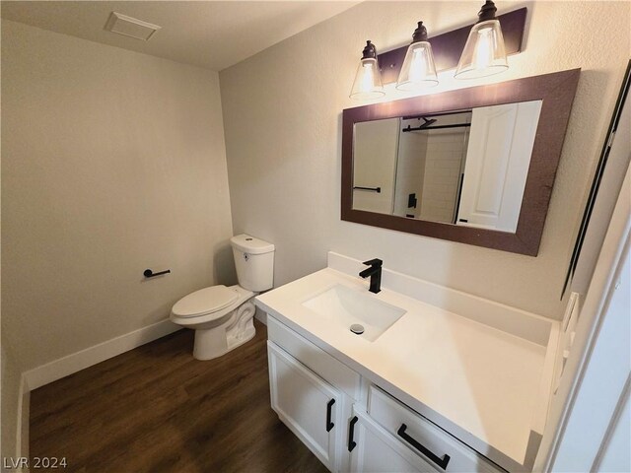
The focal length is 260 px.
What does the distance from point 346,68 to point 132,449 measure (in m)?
2.24

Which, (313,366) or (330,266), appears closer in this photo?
(313,366)

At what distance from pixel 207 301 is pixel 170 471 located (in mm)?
955

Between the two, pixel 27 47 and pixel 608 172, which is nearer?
pixel 608 172

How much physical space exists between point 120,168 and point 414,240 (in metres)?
1.96

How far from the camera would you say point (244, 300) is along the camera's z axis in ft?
6.79

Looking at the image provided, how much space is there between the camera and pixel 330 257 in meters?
1.60

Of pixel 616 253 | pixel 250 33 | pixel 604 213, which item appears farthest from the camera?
pixel 250 33

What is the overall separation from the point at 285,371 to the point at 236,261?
1.15m

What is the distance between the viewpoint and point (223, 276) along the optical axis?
2.52 meters

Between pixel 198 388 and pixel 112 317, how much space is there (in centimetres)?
88

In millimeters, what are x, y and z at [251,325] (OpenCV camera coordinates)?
(-542, 761, 2258)

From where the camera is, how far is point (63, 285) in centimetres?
174

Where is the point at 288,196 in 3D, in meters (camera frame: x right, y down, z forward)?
(-0.19, -0.27, 1.81)

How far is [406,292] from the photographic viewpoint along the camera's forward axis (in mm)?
1285

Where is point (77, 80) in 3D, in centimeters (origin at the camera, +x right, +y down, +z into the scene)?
(-143, -94, 159)

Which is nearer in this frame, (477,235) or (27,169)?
(477,235)

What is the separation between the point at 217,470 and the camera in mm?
1280

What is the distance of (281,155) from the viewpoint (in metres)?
1.78

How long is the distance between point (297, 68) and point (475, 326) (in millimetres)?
1618

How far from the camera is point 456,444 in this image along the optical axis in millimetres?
696

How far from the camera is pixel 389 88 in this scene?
1188mm

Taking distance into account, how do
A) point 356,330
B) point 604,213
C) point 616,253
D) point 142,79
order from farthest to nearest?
1. point 142,79
2. point 356,330
3. point 604,213
4. point 616,253
